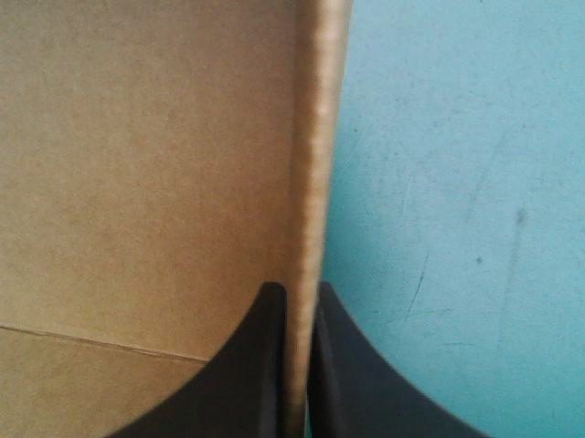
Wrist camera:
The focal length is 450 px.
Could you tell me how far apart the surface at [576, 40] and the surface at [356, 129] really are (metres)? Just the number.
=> 0.149
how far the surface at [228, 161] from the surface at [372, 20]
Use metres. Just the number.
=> 0.188
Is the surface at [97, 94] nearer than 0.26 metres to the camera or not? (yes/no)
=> Yes
